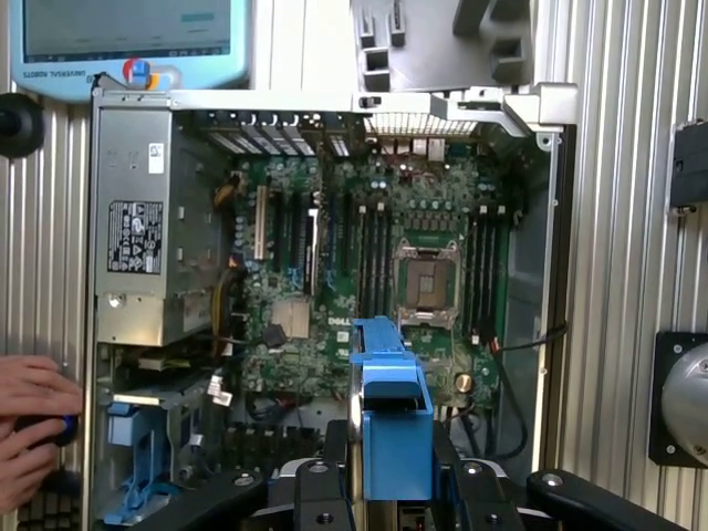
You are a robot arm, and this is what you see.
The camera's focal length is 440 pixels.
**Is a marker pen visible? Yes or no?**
no

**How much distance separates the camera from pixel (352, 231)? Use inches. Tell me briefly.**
Close to 20 inches.

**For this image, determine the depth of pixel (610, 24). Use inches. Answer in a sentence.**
I'd say 20 inches.

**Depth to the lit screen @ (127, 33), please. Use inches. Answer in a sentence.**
It's roughly 20 inches from the lens.

